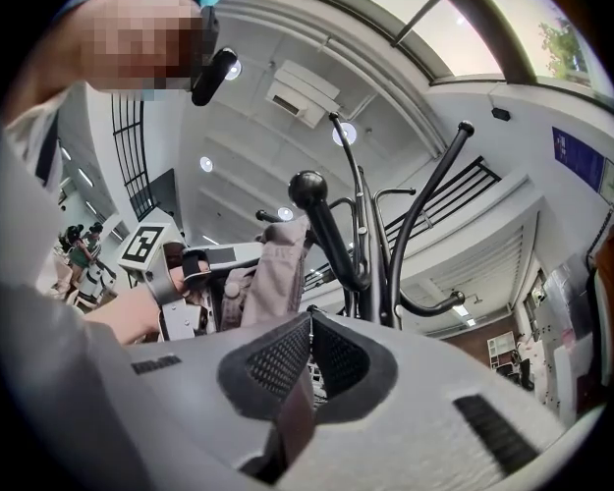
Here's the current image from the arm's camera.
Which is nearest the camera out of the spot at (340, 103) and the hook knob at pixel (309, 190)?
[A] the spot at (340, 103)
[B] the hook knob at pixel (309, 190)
[B] the hook knob at pixel (309, 190)
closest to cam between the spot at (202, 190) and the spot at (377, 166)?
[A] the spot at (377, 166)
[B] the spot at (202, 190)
[A] the spot at (377, 166)
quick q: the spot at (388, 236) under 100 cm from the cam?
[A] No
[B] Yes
[A] No
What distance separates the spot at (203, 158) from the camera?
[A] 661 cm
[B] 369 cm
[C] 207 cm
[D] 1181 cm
[B] 369 cm
